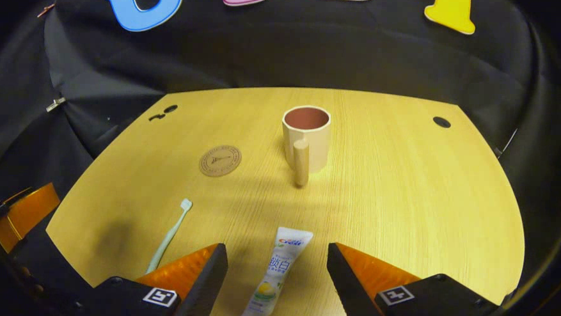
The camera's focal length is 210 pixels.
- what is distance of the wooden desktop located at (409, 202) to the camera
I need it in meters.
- 0.291 m
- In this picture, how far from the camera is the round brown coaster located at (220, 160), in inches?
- 16.8 in
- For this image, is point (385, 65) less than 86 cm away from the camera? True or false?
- true
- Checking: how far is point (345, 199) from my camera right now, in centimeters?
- 31.9 cm
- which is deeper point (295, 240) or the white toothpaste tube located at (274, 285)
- point (295, 240)
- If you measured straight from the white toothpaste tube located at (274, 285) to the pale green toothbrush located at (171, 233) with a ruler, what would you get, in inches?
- 7.7 in
